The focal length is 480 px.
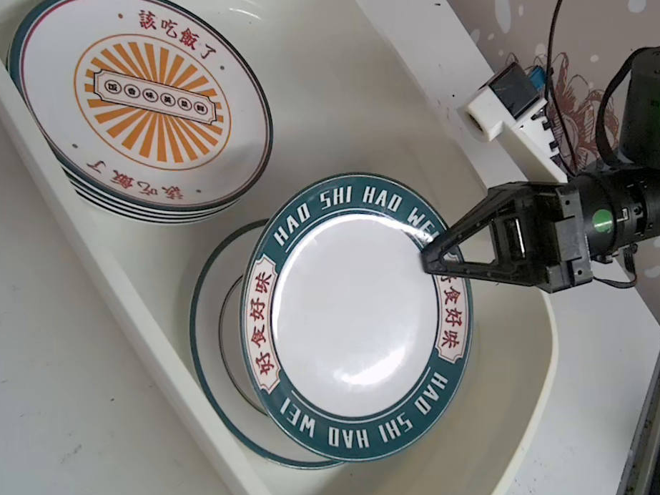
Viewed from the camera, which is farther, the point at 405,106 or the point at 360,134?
the point at 360,134

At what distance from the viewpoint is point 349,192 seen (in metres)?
0.335

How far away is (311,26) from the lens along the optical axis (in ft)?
1.598

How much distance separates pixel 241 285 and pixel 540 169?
23.3cm

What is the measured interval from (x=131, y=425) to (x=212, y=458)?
0.084m

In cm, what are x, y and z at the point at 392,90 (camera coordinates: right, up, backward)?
(6.1, 14.2, -46.7)

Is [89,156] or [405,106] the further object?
[405,106]

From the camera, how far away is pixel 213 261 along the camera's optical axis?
1.170 ft

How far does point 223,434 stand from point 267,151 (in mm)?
228

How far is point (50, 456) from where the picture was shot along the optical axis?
0.889 ft

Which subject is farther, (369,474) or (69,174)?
(369,474)

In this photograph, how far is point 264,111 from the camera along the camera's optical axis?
412mm

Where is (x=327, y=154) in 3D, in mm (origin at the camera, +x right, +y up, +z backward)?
(-1, 87, -484)

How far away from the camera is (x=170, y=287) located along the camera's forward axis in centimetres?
34.2

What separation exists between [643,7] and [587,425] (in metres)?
0.539

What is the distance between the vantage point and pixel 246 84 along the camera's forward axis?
1.366ft

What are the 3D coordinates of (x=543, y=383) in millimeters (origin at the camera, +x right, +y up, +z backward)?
(175, -104, -387)

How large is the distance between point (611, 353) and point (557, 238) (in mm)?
421

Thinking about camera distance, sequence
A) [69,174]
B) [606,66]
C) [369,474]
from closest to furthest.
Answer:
[69,174] → [369,474] → [606,66]

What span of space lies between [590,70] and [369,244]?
600mm

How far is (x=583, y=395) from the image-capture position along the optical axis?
56.3 cm

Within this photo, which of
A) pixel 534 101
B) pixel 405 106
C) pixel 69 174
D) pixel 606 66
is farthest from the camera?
pixel 606 66

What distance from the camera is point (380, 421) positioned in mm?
333
